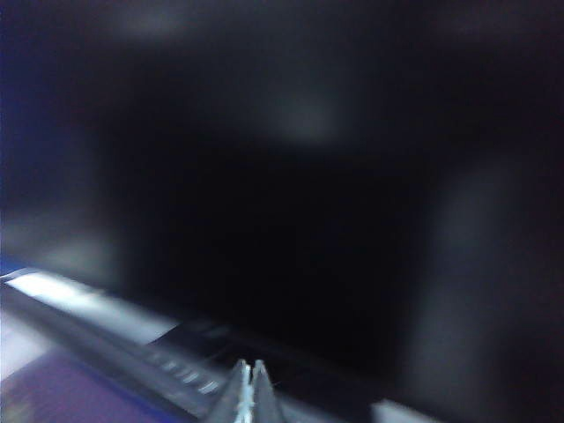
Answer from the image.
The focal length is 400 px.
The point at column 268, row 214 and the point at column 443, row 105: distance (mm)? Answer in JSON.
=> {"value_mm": 114}
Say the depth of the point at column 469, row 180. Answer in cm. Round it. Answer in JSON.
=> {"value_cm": 19}
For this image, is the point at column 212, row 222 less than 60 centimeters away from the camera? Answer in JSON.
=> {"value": true}
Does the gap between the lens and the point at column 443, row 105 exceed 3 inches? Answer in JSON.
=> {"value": true}
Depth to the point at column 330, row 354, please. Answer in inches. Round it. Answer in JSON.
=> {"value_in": 10}
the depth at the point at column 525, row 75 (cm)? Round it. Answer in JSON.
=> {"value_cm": 17}
